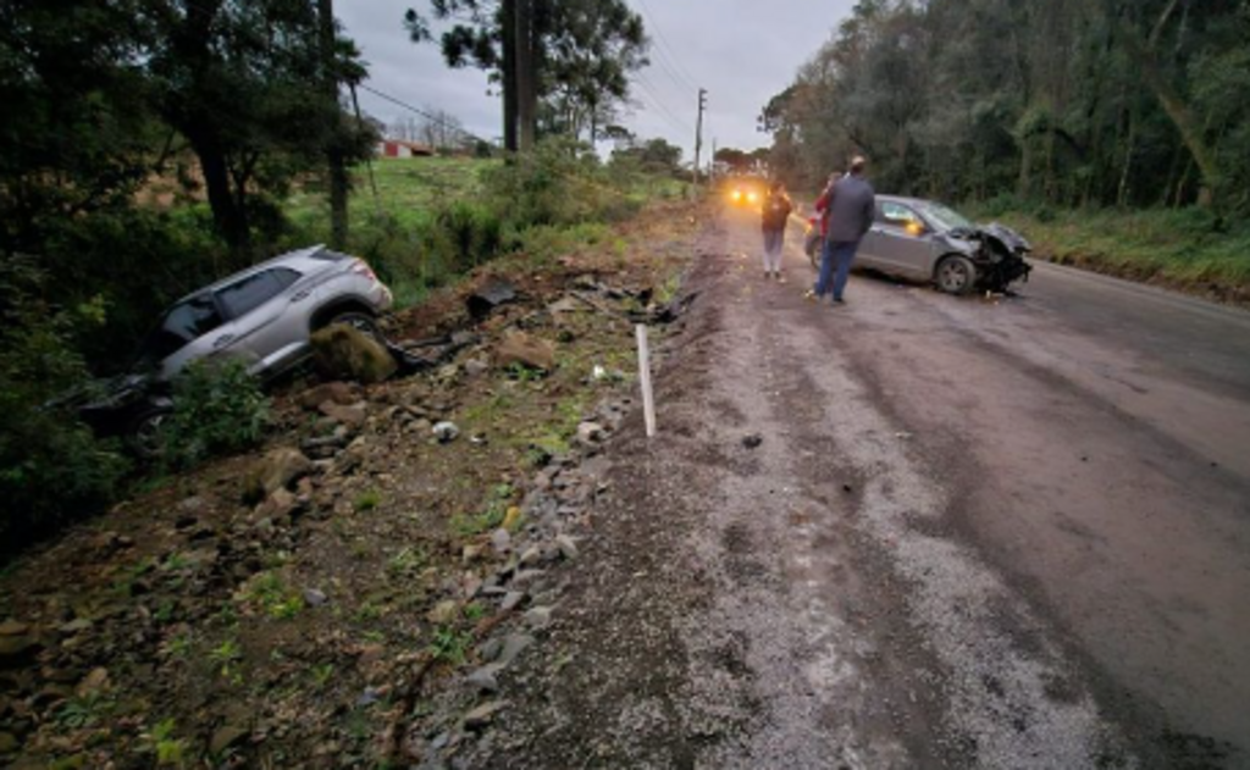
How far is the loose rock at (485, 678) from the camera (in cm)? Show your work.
Edges: (465, 681), (505, 666)
Actual size ≈ 19.5 cm
Apparent size = √((505 - 465)² + (681 - 666)²) = 43 px
Focal length ≈ 590 px
Distance = focal length · actual size / apparent size = 590 · 19.5 / 43 = 267.6 cm
